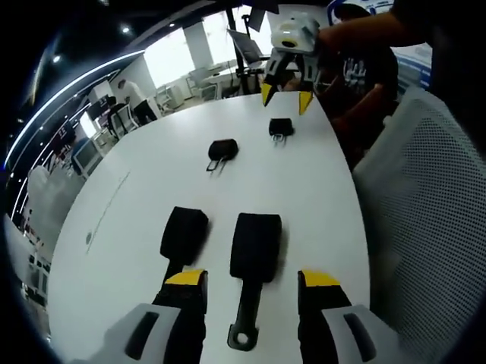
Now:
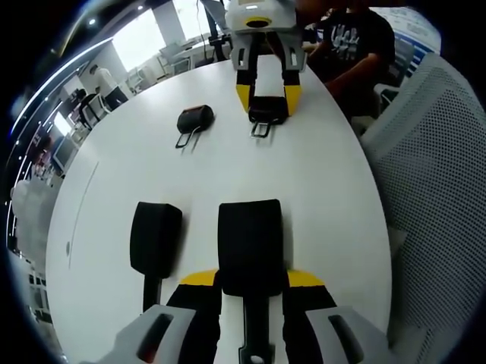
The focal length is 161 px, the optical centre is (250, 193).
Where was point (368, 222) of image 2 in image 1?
[351, 236]
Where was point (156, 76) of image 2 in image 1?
[183, 96]
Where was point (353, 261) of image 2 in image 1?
[335, 264]
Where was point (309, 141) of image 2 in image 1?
[310, 172]
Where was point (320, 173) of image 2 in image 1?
[315, 197]
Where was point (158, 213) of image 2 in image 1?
[190, 216]
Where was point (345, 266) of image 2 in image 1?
[328, 268]
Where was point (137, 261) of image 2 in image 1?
[166, 250]
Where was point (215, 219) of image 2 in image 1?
[234, 225]
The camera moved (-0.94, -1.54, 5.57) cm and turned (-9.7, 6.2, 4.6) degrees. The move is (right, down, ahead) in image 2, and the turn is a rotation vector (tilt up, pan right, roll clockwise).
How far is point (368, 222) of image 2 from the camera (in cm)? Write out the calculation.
Match in image 1: (351, 236)
Lens distortion: too large to triangulate
Depth ≈ 12.4 cm
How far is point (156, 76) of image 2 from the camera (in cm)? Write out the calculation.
Match in image 1: (183, 96)
Lens distortion: too large to triangulate
Depth ≈ 264.8 cm
